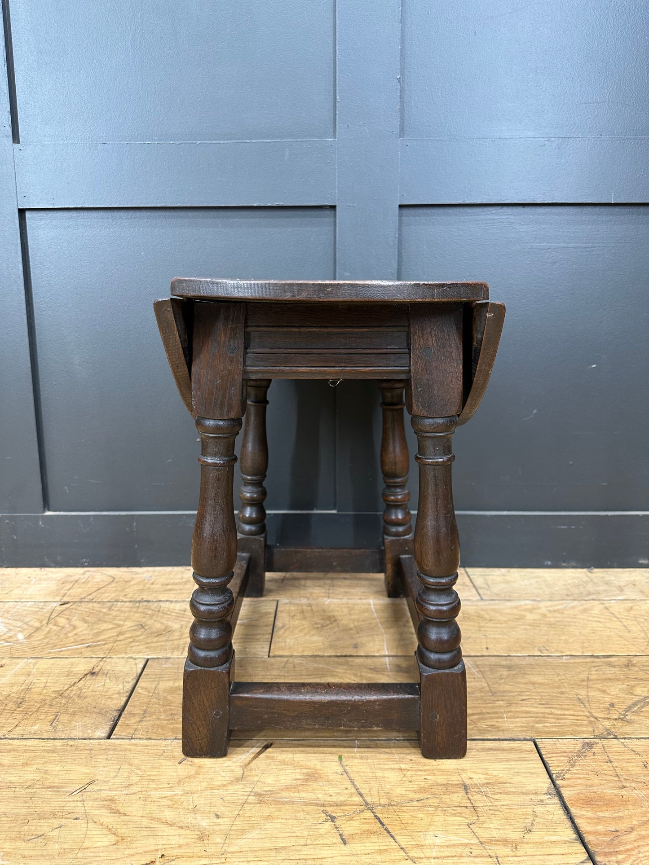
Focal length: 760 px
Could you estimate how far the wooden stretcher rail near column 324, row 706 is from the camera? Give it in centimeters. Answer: 77.3 centimeters
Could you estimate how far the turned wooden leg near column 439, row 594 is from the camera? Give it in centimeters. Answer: 78.3 centimeters
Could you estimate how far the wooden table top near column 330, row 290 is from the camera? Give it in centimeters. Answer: 69.5 centimeters
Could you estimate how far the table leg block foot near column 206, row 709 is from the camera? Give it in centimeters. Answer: 77.4 centimeters
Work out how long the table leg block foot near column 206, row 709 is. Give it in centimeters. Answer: 9.1 centimeters
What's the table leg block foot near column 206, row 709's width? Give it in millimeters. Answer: 47 millimeters
